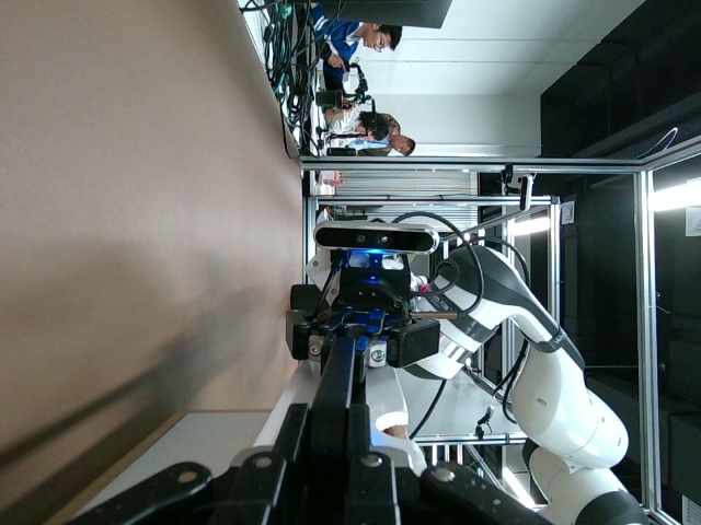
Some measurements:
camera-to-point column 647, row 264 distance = 4.8 ft
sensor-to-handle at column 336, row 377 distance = 0.6 ft
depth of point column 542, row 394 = 2.0 ft
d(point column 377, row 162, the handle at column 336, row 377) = 4.3 ft
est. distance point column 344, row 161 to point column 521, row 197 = 1.9 ft
